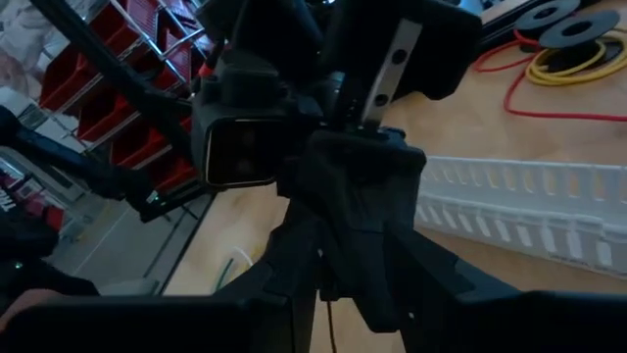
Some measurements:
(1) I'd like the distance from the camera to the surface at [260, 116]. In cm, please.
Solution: I'd estimate 16.5 cm.
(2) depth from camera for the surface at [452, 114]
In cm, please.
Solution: Roughly 42.8 cm from the viewpoint.
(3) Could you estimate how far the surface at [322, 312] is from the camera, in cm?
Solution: Close to 30.8 cm.
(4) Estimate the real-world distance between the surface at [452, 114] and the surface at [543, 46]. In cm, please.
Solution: 12.2 cm
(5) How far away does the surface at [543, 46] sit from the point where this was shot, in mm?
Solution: It's 366 mm away.
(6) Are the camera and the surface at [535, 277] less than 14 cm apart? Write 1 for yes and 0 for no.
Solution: 0
